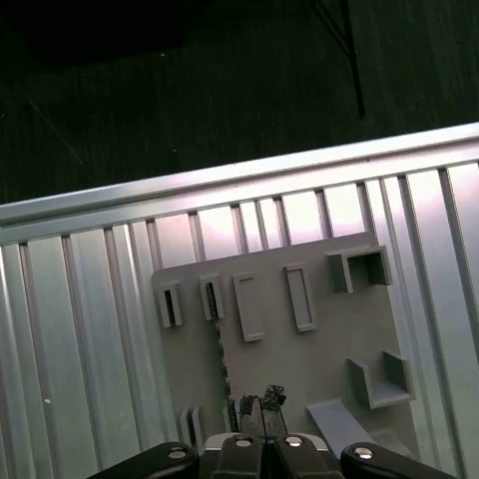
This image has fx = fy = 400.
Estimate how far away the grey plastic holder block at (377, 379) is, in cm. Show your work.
Actual size ≈ 4.8 cm
Opposite edges: (352, 385), (409, 373)
Size in the image = √((409 - 352)² + (385 - 373)²) = 58 px
Depth = focal length × actual size / size in the image = 400 × 4.8 / 58 = 33.1 cm
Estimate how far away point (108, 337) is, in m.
0.358
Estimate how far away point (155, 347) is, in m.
0.358
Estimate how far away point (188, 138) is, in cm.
119.3
